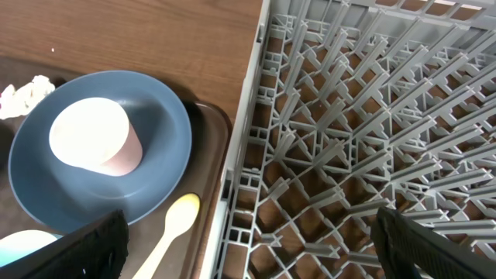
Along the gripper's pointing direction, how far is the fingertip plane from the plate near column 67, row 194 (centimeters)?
~17 cm.
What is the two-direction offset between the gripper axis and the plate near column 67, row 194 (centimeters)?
Left: 22 cm, down: 12 cm.
